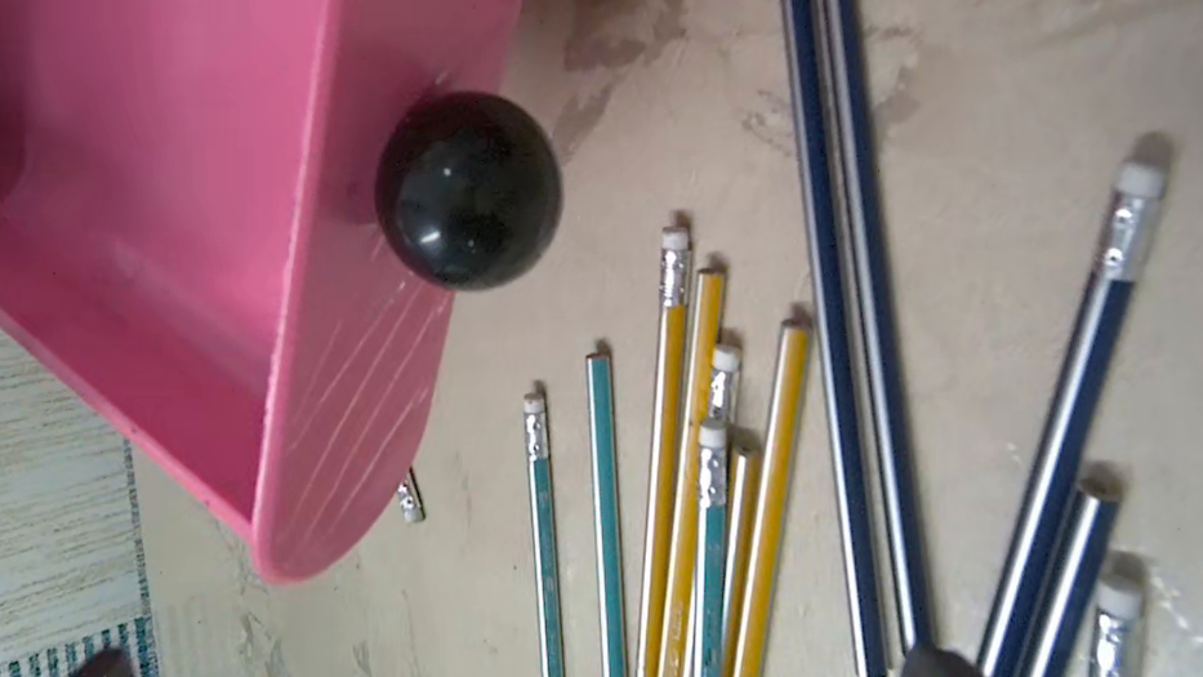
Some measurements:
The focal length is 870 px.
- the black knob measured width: 0.03 metres
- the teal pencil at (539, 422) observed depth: 0.30 metres
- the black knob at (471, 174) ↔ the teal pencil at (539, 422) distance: 0.18 metres
